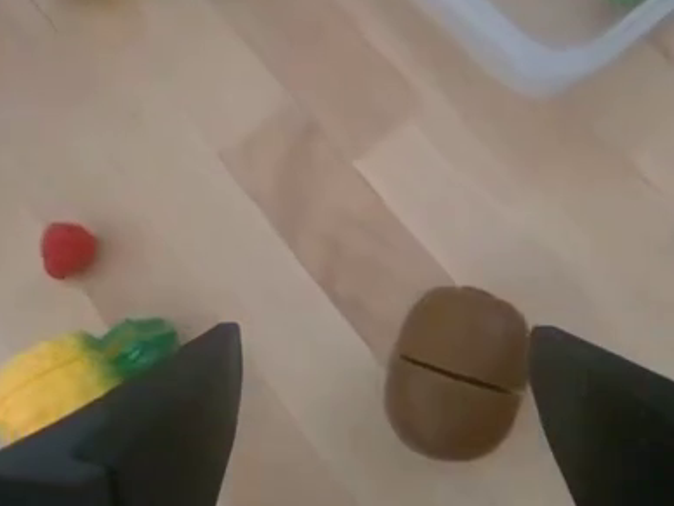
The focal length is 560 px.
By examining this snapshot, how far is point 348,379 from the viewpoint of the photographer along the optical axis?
24.2 cm

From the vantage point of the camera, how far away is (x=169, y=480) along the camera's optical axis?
0.07m

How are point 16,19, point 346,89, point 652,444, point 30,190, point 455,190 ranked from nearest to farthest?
1. point 652,444
2. point 455,190
3. point 346,89
4. point 30,190
5. point 16,19

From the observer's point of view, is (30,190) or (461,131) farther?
(30,190)

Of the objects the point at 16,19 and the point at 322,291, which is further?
the point at 16,19

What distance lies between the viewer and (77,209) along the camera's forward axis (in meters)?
0.29

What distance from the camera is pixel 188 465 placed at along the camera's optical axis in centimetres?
7.3

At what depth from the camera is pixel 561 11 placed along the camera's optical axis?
26.0cm

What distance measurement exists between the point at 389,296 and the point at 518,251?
58 millimetres

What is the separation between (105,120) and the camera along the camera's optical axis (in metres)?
0.30

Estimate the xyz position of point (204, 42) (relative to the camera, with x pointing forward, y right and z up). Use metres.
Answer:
(0.295, -0.069, 0.109)

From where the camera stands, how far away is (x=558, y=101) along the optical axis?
25.2 centimetres

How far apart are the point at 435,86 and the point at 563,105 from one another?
5.8cm

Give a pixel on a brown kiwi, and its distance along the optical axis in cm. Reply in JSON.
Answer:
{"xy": [457, 371], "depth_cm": 19.2}

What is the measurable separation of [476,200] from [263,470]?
149mm

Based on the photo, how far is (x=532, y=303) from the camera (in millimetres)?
234

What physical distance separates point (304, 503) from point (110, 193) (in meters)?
0.18

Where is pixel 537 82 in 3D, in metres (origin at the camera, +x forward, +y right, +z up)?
(0.255, 0.091, 0.077)
